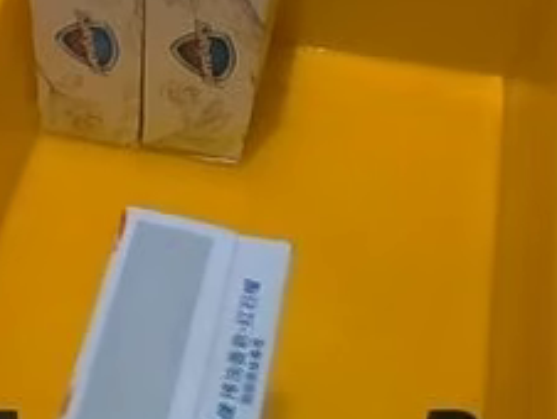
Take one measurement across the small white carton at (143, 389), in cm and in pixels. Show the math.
True span ~ 3.4 cm
Edge pixels: (75, 374), (260, 416)
Span in the image = sqrt((260 - 75)**2 + (416 - 374)**2) = 190 px
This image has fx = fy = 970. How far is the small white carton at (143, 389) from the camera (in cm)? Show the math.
Distance from the camera = focal length * true span / span in the image = 970 * 3.4 / 190 = 17.4 cm
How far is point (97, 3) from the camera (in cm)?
28.3
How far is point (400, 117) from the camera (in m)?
0.344
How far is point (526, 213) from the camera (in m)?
0.276
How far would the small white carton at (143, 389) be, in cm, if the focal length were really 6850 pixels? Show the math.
Distance from the camera = focal length * true span / span in the image = 6850 * 3.4 / 190 = 122.6 cm
